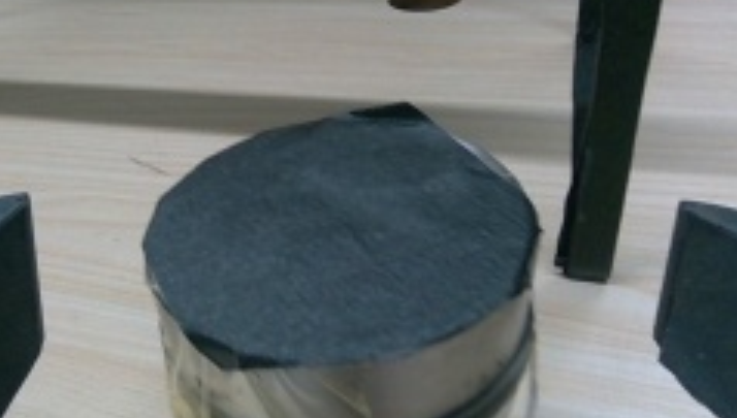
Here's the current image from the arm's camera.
point (131, 23) camera distance ... 46.5 cm
point (51, 10) depth ... 50.7 cm
depth of point (147, 212) ... 27.9 cm
camera depth of point (716, 280) ... 9.0 cm
distance between point (147, 212) and point (716, 280) ... 23.4 cm
point (704, 314) to point (311, 13) dist ... 39.5 cm
distance from camera to point (311, 13) ... 45.1 cm
point (205, 171) z-depth ... 10.6 cm
